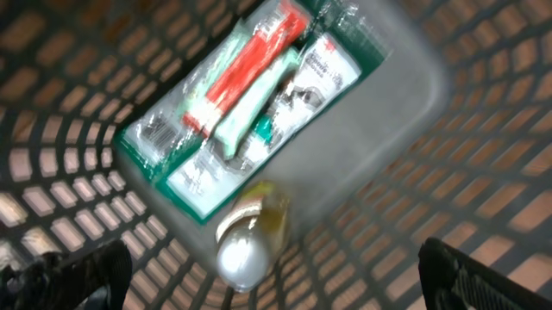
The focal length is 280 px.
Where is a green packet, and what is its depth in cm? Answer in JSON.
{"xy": [341, 57], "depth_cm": 30.6}
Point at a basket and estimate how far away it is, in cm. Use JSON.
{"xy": [445, 179], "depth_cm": 21.2}
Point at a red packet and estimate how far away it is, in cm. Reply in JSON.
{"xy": [280, 28], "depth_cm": 26.8}
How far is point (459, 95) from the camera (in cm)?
28.9
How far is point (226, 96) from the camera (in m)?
0.272
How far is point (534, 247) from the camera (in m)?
0.127
